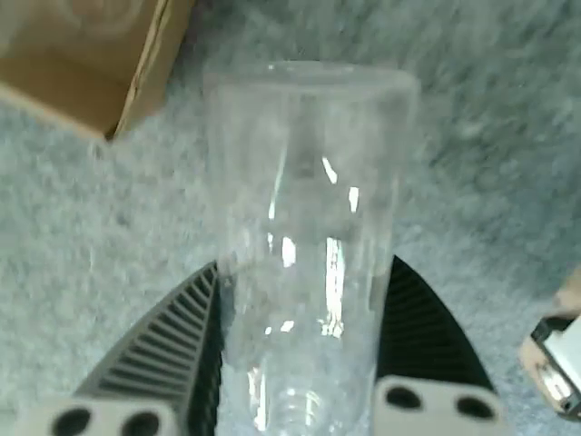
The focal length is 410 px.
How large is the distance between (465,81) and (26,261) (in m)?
0.27

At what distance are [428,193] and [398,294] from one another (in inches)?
4.35

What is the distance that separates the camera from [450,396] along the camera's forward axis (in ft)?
0.25

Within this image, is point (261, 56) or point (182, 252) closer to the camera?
point (261, 56)

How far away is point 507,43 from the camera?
0.599ft

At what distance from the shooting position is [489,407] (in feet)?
0.25

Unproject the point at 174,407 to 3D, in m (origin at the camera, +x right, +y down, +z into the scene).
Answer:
(-0.022, 0.036, 0.078)

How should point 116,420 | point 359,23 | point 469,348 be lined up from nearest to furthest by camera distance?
1. point 116,420
2. point 469,348
3. point 359,23

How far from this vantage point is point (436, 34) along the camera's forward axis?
0.604 ft

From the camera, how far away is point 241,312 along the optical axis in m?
0.13

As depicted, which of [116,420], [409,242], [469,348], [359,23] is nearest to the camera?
[116,420]

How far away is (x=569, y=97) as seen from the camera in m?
0.19

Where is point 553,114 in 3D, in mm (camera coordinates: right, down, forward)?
(123, -49, 192)

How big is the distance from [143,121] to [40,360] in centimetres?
19.7

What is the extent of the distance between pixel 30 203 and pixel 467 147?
241 mm

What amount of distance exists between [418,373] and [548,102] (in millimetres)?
164

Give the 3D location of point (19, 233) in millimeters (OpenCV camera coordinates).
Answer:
(-162, 8, 247)

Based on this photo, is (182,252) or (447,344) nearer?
(447,344)

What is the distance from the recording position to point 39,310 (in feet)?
0.89

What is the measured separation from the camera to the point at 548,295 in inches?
8.88

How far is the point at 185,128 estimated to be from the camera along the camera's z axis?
0.693 ft

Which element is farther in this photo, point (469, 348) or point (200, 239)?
point (200, 239)

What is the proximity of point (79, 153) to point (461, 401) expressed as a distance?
219mm
